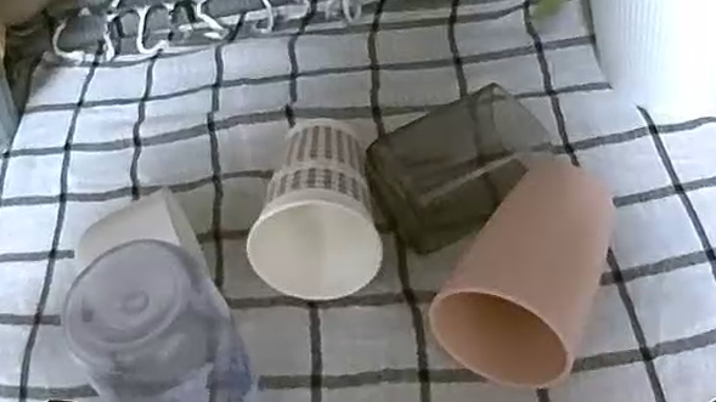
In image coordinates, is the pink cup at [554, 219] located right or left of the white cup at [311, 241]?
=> right
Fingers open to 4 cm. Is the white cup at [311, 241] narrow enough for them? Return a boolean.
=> false
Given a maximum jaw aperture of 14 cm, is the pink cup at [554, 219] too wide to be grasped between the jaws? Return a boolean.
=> false
